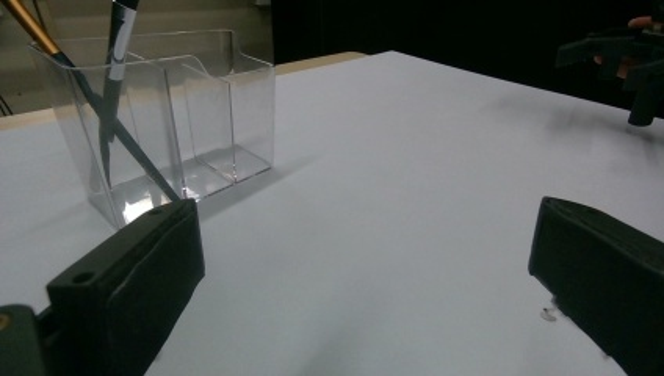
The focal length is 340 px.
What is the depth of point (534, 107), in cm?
49.8
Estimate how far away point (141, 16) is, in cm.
136.1
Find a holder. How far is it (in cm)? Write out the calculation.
Position in the image: (191, 105)
Endpoints: (66, 139), (273, 69)
Size in the image = √((273 - 66)² + (139 - 69)²) = 219 px
Actual size ≈ 13.6 cm
Depth = focal length · actual size / size in the image = 340 · 13.6 / 219 = 21.1 cm
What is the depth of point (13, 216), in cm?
21.4
